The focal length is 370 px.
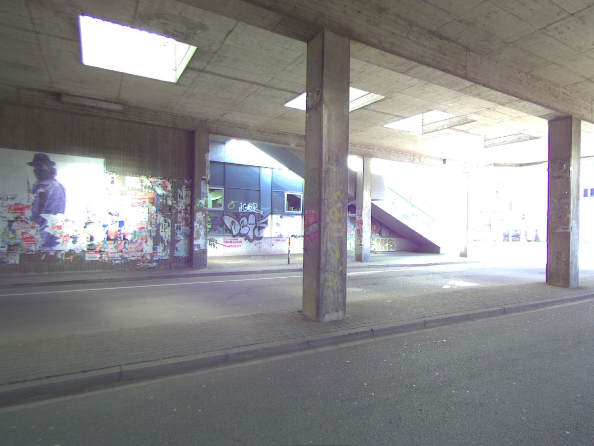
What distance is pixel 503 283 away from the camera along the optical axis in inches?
330

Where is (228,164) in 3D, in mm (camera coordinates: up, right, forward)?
(2565, -3062, 16799)

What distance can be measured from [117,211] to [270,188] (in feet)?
24.8

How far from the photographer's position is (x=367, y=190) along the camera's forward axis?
52.2 feet

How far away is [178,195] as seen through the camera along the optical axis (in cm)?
1245

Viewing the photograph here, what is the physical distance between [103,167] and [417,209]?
17453mm

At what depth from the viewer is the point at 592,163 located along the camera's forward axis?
40.6m

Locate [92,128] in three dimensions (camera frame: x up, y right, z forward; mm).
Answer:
(2694, -6052, 11272)

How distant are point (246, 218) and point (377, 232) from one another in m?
7.97

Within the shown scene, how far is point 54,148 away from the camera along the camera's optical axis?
35.6 ft

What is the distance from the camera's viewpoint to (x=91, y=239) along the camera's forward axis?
37.0 ft

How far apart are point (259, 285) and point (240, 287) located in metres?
0.46

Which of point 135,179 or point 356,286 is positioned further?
point 135,179

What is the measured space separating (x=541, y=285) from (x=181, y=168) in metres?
10.9

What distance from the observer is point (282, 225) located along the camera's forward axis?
59.3ft

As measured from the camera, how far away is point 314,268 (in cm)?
524

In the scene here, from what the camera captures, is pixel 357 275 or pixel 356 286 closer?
pixel 356 286

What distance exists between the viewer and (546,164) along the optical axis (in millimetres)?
9026

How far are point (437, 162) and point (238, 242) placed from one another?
10.6 metres

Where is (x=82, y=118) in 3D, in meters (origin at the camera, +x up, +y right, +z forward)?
(2.94, -6.28, 11.17)

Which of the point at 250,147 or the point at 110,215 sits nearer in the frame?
the point at 110,215

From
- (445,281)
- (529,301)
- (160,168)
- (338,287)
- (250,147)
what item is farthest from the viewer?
(250,147)

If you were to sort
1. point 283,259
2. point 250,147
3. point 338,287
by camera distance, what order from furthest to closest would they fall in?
point 250,147 > point 283,259 > point 338,287
